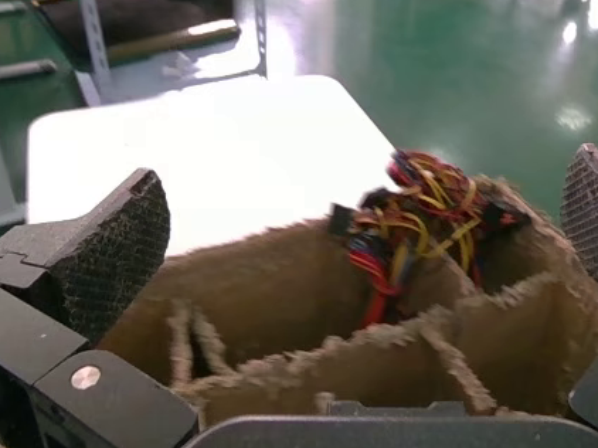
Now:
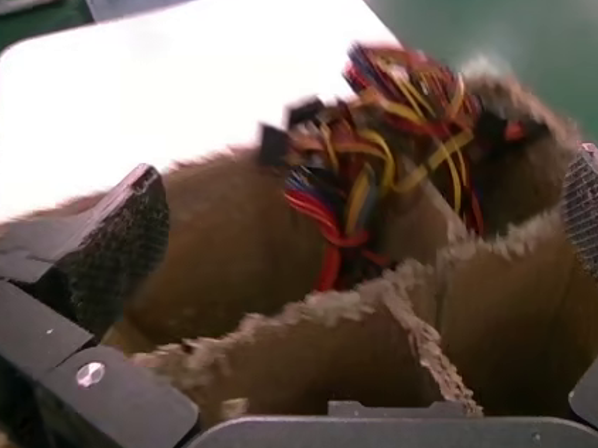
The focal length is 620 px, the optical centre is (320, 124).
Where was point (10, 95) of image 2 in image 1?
[42, 160]
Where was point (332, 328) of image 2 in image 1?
[385, 350]
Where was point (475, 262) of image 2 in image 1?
[482, 310]
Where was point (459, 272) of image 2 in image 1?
[471, 317]
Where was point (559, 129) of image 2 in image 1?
[537, 219]
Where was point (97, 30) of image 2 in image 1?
[118, 108]
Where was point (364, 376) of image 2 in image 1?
[401, 392]
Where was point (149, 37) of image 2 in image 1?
[167, 118]
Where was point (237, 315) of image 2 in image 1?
[288, 351]
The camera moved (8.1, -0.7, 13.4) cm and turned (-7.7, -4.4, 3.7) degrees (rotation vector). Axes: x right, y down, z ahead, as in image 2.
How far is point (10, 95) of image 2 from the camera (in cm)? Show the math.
Match in image 1: (42, 160)
Lens distortion: small
With the camera's turn undone = (42, 160) rotated by (7.7, 4.4, -3.7) degrees = (98, 93)
Disparity in x = 98 - 10 = 88 px
Pixels from centre = 98 - 320 = -222 px
Depth = (focal length × move right - pixels from centre × move ahead) / disparity = (620 × 8.1 - (-222) × 13.4) / 88 = (5022 - (-2974.8)) / 88 = 7996.8 / 88 = 90.9 cm
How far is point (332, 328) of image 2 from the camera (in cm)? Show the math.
Match in image 1: (385, 350)
Lens distortion: small
With the camera's turn undone = (385, 350) rotated by (7.7, 4.4, -3.7) degrees = (442, 256)
Disparity in x = 442 - 332 = 110 px
Pixels from centre = 442 - 320 = 122 px
Depth = (focal length × move right - pixels from centre × move ahead) / disparity = (620 × 8.1 - 122 × 13.4) / 110 = (5022 - 1634.8) / 110 = 3387.2 / 110 = 30.8 cm
